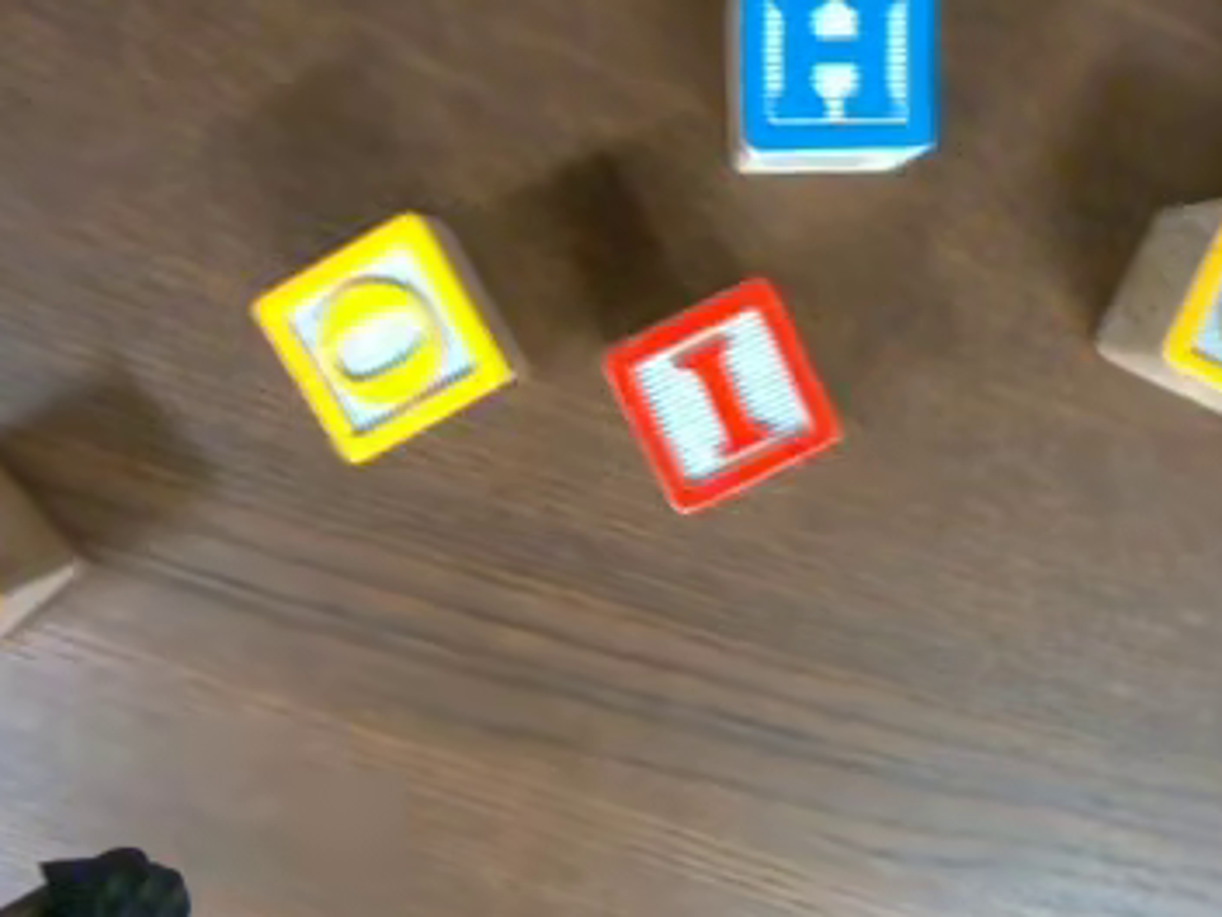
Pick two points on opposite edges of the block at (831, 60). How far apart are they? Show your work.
Actual size ≈ 3.2 cm
Edges: (730, 60), (935, 60)
Apparent size = 935 - 730 = 205 px
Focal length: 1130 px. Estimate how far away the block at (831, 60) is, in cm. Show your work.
Distance from the camera = focal length * actual size / apparent size = 1130 * 3.2 / 205 = 17.6 cm
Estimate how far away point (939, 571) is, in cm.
22.5
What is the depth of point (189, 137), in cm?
20.4
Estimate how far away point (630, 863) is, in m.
0.231
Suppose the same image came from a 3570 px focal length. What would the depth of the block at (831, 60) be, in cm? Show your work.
Distance from the camera = focal length * actual size / apparent size = 3570 * 3.2 / 205 = 55.7 cm
